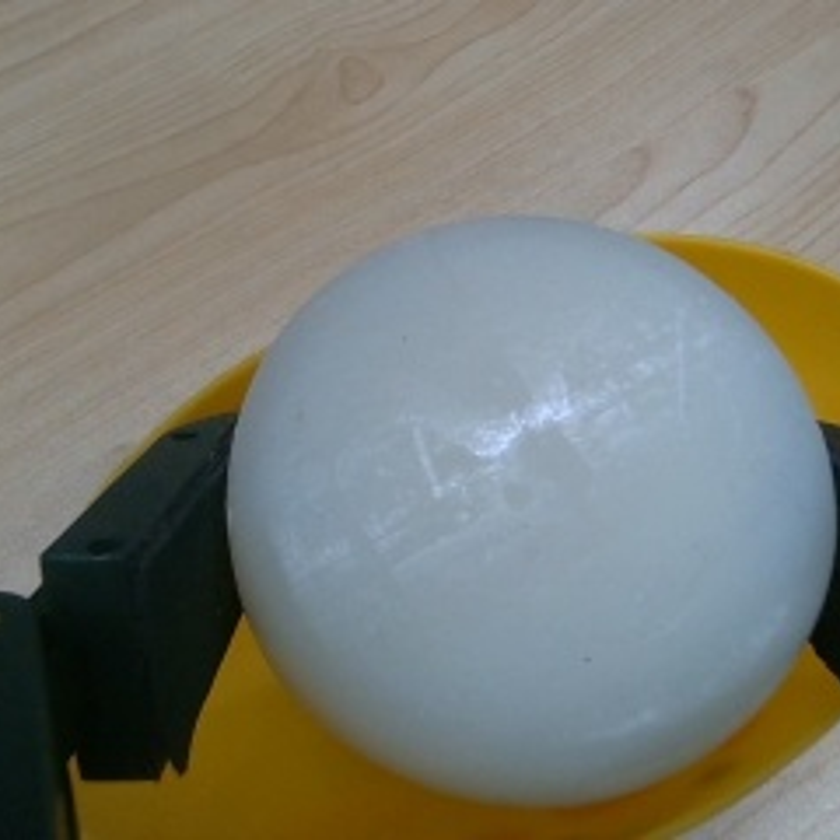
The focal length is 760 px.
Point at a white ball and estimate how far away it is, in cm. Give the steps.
Pixel: (533, 491)
Edges: (315, 297), (740, 723)
Apparent size = √((740 - 315)² + (723 - 297)²) = 602 px
True size ≈ 5.5 cm
Distance from the camera = focal length × true size / apparent size = 760 × 5.5 / 602 = 6.9 cm
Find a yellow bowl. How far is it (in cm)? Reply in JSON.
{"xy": [239, 799], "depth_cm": 9.2}
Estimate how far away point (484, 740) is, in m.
0.061
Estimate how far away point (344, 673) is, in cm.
6.4
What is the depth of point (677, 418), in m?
0.068
